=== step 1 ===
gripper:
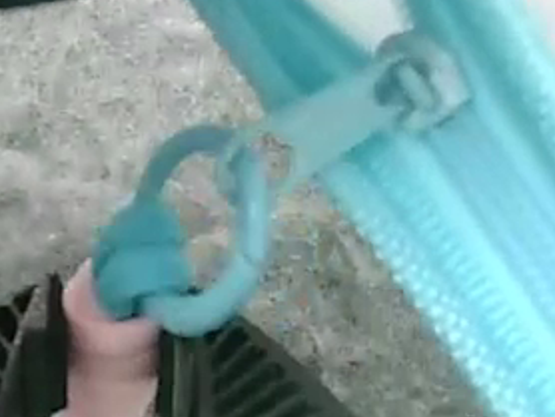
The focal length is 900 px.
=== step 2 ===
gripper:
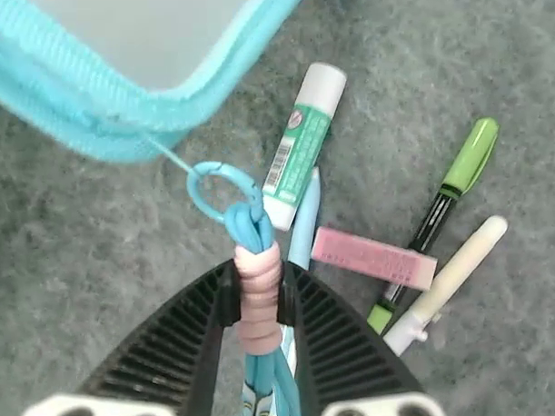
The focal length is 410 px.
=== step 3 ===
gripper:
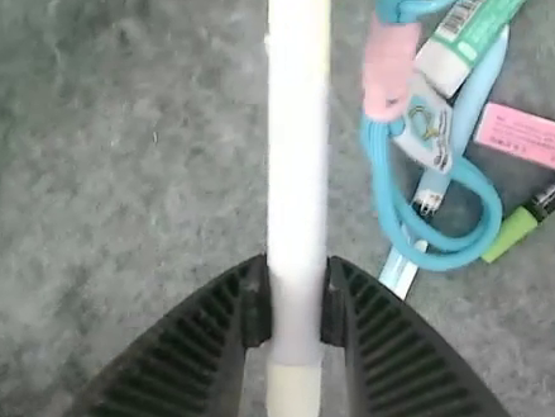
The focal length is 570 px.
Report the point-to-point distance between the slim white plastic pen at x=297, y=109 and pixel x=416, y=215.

0.114 m.

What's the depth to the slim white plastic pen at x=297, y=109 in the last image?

0.121 m.

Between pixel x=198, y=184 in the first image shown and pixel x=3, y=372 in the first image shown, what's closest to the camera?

Pixel x=3, y=372 in the first image shown.

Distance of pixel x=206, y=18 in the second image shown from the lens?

0.207 m.

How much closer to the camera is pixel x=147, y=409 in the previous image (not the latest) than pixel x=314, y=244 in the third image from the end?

0.157 m.

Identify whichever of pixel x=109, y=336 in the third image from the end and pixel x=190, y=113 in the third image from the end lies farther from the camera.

Pixel x=190, y=113 in the third image from the end.

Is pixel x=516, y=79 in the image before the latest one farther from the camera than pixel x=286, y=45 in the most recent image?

Yes.

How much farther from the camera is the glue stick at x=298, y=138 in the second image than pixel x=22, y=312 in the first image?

0.071 m.

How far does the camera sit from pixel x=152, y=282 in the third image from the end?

0.129 m.

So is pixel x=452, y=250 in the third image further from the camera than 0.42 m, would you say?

No.

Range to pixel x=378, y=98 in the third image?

0.168 m.

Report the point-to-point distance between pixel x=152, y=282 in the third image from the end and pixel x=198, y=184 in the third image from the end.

0.100 m.

